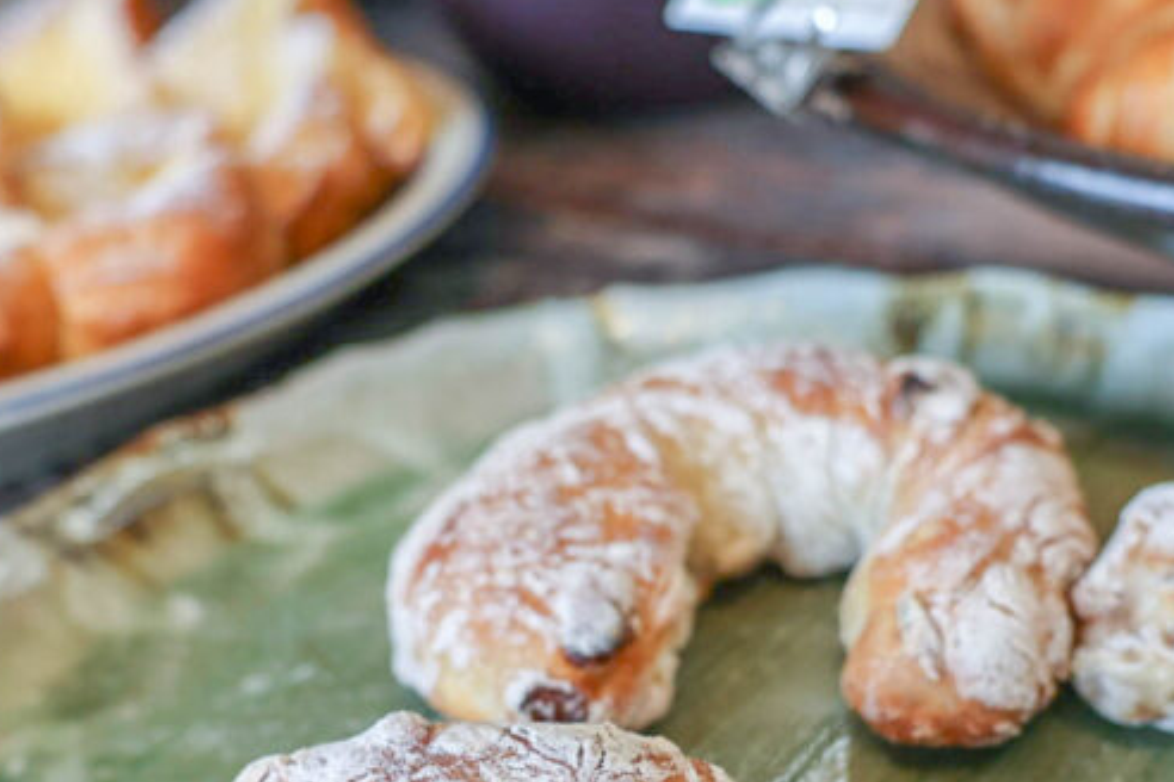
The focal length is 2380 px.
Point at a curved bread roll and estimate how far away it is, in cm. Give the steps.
Pixel: (733, 504)
Opposite edges: (390, 566), (1084, 523)
Span in the image = sqrt((1084 - 390)^2 + (566 - 523)^2) = 695 px
Physical span ≈ 10.8 cm
Depth = focal length * physical span / span in the image = 2380 * 10.8 / 695 = 37.0 cm
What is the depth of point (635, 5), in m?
0.544
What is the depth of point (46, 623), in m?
0.404
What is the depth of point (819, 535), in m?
0.391
